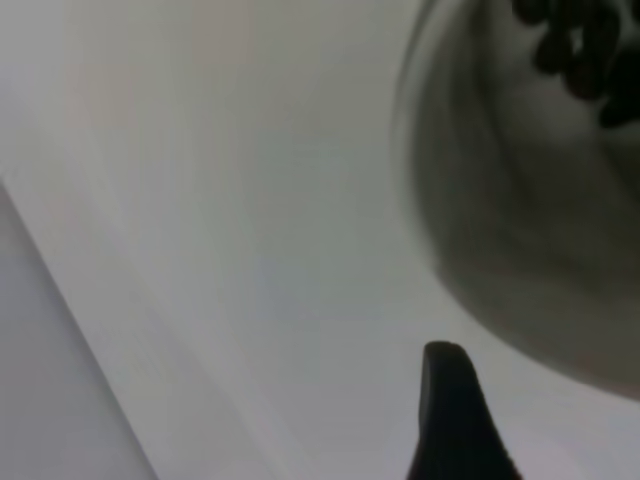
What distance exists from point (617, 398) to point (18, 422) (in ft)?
0.971

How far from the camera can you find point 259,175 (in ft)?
0.738

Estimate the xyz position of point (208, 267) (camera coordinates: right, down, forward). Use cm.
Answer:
(-5.3, 0.9, 27.4)

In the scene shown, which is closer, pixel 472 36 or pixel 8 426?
pixel 472 36

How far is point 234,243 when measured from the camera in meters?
0.255

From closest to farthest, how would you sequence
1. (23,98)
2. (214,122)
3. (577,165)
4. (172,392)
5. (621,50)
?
(621,50)
(577,165)
(214,122)
(23,98)
(172,392)

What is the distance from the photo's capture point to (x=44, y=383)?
0.346m

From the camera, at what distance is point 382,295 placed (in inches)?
9.29

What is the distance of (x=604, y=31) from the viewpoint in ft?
0.490

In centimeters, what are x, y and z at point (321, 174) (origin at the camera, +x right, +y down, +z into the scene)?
(-0.2, -2.5, 21.2)

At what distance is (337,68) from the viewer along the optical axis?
0.186 metres

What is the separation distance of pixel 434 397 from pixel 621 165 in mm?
102

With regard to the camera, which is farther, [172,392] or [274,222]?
[172,392]

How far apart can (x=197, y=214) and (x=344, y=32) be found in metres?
0.108

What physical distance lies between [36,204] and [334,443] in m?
0.190

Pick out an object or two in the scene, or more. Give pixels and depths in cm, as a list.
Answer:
- blurred cup [499,219]: 18.7 cm

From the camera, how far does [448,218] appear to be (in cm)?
19.0

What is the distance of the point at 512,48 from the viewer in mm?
161
